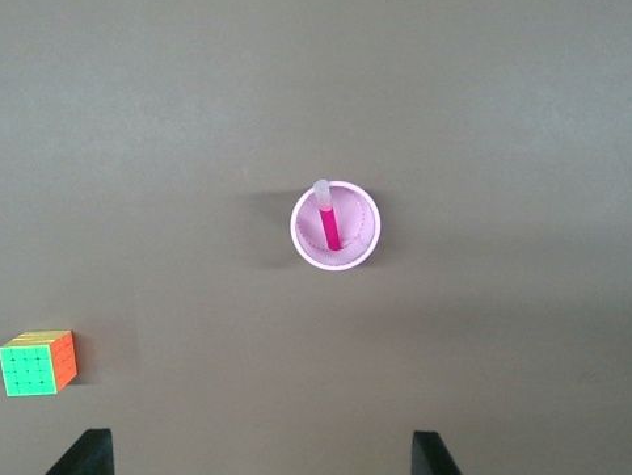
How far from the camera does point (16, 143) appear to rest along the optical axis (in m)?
0.59

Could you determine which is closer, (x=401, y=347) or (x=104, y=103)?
(x=104, y=103)

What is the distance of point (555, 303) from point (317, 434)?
1.116 feet

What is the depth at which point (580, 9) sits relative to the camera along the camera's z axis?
59.2 centimetres

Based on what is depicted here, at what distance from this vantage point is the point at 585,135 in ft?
2.00

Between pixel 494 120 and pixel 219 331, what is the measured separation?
413 millimetres

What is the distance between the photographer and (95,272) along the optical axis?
2.006 feet

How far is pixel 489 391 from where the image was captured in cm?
64.4

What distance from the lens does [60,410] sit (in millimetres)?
631

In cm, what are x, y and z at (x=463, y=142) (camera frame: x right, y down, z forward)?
(17.1, -11.0, 60.6)

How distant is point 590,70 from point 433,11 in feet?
0.63

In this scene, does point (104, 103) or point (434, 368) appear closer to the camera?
point (104, 103)

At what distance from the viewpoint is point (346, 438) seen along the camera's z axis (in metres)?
0.65

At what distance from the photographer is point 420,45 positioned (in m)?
0.59

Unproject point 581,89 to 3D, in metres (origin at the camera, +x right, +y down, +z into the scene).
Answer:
(0.303, -0.168, 0.603)

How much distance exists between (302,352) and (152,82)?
1.205 feet

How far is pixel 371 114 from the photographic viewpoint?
599 millimetres

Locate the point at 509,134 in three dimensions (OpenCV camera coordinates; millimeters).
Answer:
(224, -119, 607)

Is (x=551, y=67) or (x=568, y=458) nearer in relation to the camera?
(x=551, y=67)

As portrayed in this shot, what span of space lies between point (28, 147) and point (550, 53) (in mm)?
613

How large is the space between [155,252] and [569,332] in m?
0.52
